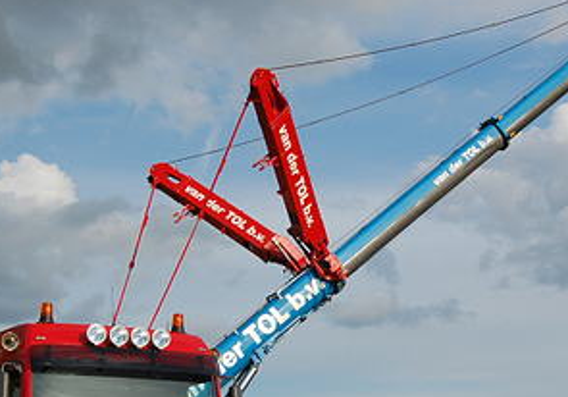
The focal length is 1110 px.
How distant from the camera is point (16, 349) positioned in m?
13.2

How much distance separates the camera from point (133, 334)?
1347 centimetres

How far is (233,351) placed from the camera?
1883 cm

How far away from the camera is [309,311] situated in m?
20.2

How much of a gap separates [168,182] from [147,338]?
6493mm

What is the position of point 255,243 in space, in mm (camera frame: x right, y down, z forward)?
(-524, 829, 20146)

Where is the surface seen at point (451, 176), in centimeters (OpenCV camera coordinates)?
(332, -44, 2187)

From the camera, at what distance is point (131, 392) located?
13155 millimetres

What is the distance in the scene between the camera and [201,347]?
1407 centimetres

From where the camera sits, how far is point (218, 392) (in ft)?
45.1

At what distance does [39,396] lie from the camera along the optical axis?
12.8 m

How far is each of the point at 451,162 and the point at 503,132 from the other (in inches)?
55.2

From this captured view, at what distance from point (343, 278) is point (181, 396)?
7417mm

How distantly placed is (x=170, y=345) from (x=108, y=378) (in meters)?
0.94

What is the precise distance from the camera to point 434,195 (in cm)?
2182

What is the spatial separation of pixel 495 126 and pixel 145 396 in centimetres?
1169

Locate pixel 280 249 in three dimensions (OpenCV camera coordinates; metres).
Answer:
(-0.07, 0.93, 20.15)

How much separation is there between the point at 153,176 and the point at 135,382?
6.94 metres
